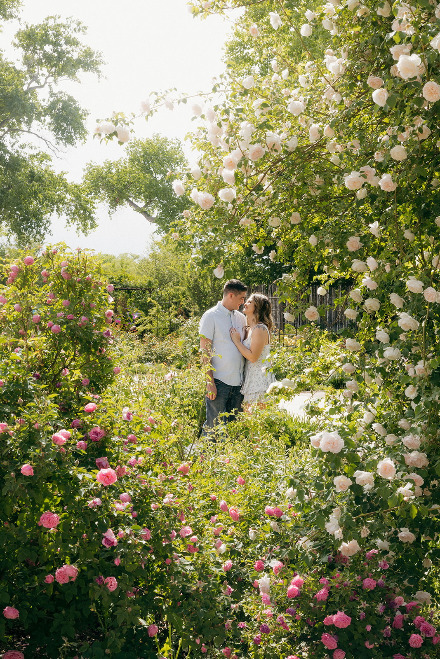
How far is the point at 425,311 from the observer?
164 centimetres

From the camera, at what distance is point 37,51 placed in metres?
19.7

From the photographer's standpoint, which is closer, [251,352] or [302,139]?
[302,139]

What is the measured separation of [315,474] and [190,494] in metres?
0.59

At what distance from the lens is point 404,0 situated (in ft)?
4.93

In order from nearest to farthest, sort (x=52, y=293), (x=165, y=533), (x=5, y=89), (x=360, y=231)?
(x=165, y=533) → (x=360, y=231) → (x=52, y=293) → (x=5, y=89)

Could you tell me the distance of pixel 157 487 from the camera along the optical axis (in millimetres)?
1866

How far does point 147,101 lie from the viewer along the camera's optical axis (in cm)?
217

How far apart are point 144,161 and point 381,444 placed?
3323 cm

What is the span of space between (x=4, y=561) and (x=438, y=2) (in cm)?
251

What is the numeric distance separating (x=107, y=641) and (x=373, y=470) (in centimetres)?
111

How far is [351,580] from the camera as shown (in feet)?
6.15

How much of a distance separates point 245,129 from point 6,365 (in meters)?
1.38

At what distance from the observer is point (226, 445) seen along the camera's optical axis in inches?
130

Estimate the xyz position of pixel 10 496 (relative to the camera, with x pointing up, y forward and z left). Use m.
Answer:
(-0.53, 1.47, 0.67)

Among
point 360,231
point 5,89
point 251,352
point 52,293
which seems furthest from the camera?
point 5,89

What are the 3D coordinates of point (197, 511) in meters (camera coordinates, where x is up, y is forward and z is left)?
(-0.87, 2.19, 0.11)

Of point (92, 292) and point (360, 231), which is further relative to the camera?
point (92, 292)

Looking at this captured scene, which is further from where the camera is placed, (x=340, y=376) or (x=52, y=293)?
(x=52, y=293)

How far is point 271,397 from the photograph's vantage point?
3789mm

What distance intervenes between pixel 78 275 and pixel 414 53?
1.86 metres

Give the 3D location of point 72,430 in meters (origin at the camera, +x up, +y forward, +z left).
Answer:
(-0.40, 1.80, 0.58)

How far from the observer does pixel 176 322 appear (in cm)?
1320
